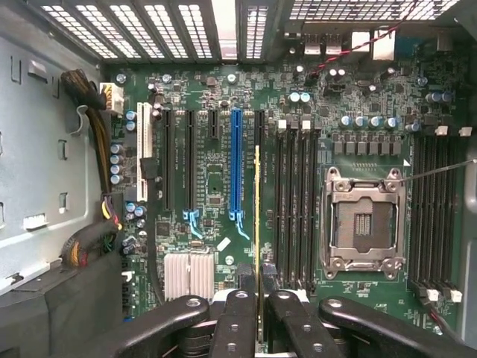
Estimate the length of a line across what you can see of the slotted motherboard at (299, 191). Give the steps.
Physical span: about 31.0 cm
Edge pixels: (122, 193), (461, 190)
Span in the image = sqrt((461 - 122)^2 + (193 - 190)^2) = 339 px
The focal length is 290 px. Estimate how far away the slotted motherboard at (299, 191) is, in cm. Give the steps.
Depth = focal length * physical span / span in the image = 290 * 31.0 / 339 = 26.5 cm
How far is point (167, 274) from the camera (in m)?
0.265
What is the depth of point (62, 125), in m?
0.210
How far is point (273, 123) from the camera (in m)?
0.264
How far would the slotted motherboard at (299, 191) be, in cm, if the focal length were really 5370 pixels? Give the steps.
Depth = focal length * physical span / span in the image = 5370 * 31.0 / 339 = 491.1 cm
